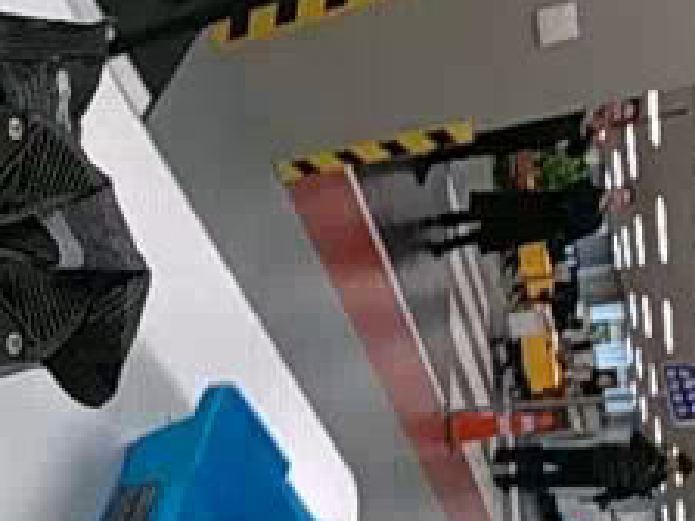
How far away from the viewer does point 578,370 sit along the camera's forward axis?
28.935 feet

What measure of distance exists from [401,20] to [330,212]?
4.256ft

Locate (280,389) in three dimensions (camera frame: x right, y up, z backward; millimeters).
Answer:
(-67, -128, -670)

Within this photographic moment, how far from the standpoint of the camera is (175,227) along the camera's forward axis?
21.01 inches

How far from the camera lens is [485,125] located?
2.52 m

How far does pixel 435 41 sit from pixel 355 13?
0.968 feet

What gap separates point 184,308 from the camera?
1.734 feet

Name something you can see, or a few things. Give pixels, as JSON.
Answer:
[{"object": "packet", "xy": [100, 231]}]

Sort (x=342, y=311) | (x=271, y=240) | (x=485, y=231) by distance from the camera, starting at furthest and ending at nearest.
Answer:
(x=485, y=231) > (x=342, y=311) > (x=271, y=240)

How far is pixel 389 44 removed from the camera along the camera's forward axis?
2.34 metres

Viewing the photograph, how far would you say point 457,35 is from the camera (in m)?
2.29

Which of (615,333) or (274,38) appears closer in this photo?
(274,38)

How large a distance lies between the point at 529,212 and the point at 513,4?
3.88 m

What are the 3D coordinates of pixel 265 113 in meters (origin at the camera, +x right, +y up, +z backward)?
(-0.320, 0.571, -2.565)

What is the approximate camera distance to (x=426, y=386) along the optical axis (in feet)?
15.84

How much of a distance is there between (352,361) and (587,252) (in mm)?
6896

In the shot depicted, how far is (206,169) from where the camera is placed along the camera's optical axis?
2217mm

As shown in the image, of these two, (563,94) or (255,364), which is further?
(563,94)
